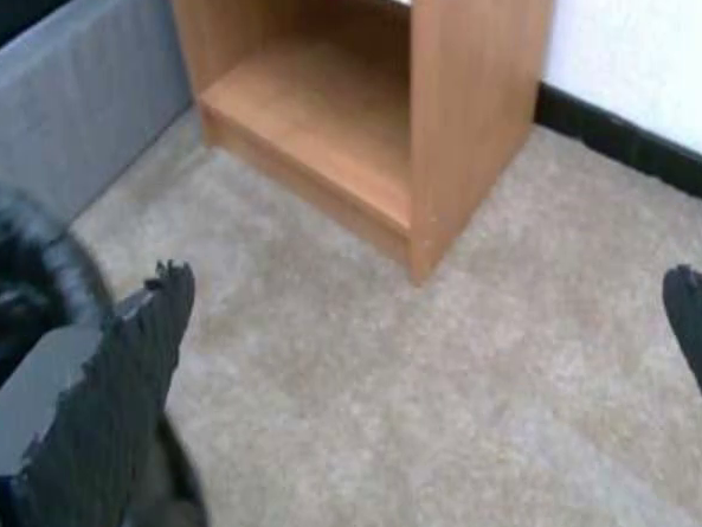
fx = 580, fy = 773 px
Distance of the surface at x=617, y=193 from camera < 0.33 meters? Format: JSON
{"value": false}
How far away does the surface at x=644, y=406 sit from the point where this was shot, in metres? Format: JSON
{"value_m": 0.585}
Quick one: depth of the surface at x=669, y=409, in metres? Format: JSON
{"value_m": 0.580}
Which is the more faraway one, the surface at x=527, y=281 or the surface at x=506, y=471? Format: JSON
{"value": "surface at x=527, y=281"}
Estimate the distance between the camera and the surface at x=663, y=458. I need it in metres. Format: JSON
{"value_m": 0.551}
